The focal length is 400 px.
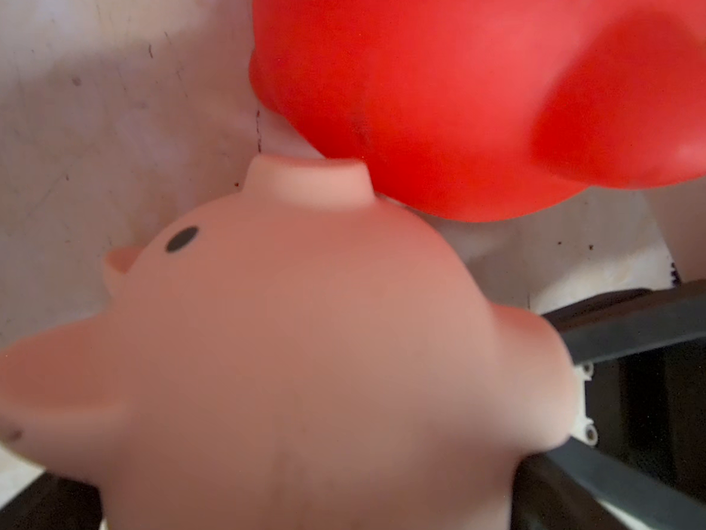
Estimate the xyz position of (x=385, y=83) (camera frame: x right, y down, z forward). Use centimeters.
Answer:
(0.6, -3.5, 8.2)

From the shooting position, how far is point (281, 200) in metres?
0.083

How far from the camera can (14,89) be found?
0.362 feet

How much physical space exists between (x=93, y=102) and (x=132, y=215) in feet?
0.122

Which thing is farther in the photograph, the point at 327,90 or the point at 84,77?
the point at 84,77

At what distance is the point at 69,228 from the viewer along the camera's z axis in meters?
0.123

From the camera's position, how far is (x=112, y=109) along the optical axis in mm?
123

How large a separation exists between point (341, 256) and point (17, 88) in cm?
12.0

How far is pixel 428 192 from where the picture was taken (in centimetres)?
10.5

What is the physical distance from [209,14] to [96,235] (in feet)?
0.273

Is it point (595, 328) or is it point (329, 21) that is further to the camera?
point (595, 328)

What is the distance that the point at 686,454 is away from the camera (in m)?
0.127

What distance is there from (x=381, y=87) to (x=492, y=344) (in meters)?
0.053

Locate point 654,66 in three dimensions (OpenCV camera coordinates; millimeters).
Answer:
(51, -32, 75)

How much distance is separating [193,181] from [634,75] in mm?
124

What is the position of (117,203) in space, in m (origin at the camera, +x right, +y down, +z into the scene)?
(-0.081, -0.020, 0.128)

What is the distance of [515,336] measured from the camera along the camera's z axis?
8.9cm

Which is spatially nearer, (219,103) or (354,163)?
(354,163)

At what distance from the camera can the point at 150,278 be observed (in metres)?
0.075

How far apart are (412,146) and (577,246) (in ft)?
0.548

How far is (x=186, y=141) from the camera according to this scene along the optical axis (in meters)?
0.135
